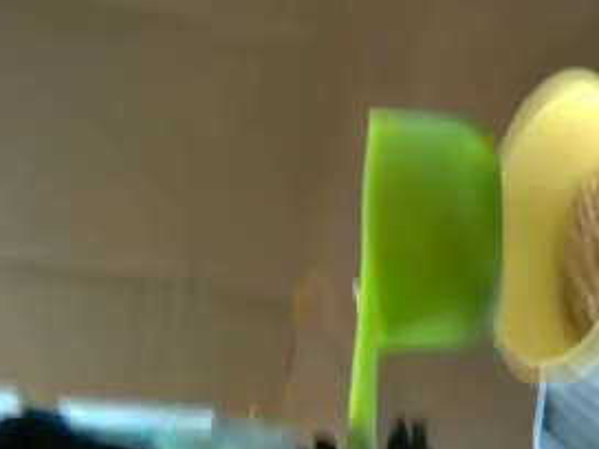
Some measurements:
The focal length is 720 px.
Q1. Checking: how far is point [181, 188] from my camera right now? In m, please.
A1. 1.051 meters.

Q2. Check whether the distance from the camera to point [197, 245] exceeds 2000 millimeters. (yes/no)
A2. No.

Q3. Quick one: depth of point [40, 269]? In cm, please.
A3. 104.6 centimeters.

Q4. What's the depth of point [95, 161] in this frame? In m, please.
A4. 1.025 meters.

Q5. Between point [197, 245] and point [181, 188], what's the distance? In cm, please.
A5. 8.8 centimeters.

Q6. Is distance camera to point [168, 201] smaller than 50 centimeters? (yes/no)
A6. No.

